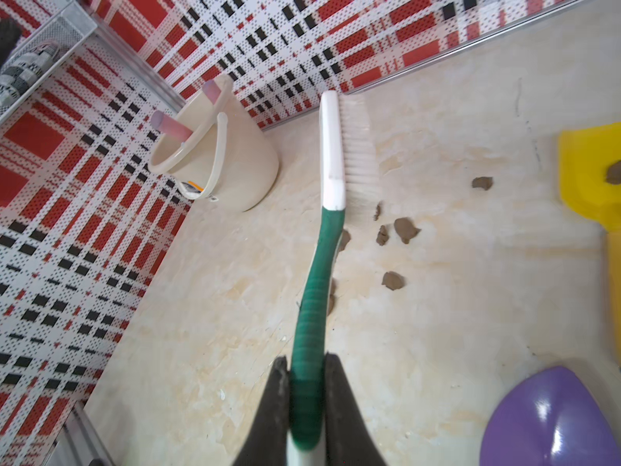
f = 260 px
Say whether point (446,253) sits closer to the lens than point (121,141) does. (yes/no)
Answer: Yes.
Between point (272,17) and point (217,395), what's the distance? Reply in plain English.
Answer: It's about 25.2 inches.
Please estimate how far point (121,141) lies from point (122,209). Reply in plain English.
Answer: Approximately 6.4 inches.
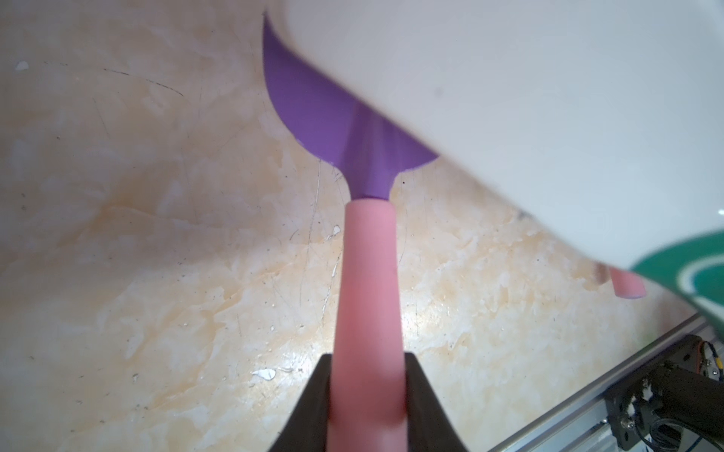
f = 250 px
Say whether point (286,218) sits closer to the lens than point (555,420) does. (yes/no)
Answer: Yes.
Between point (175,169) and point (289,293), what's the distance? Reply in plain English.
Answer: It's about 4.7 inches.
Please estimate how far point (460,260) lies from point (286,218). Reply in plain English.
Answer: Approximately 6.8 inches.
